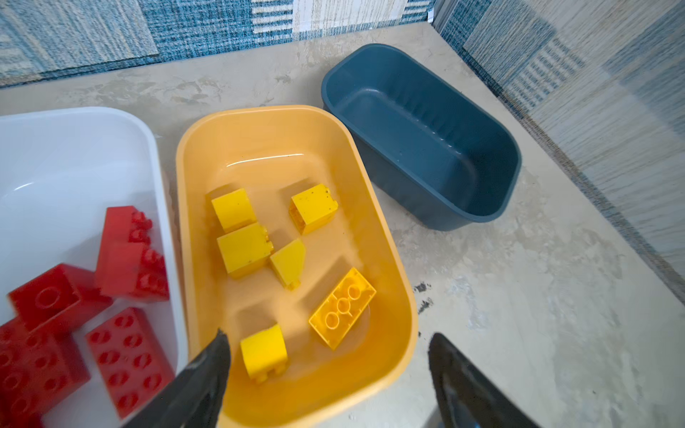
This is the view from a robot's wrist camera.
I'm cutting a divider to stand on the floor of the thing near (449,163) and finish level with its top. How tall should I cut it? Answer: about 0.06 m
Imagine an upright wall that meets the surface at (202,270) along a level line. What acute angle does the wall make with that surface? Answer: about 6 deg
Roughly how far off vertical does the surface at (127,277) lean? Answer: about 87 deg
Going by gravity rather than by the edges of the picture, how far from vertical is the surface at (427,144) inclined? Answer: about 87 deg
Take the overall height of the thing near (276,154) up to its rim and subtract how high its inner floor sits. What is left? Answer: about 0.06 m
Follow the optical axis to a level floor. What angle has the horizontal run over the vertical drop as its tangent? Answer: about 28 deg
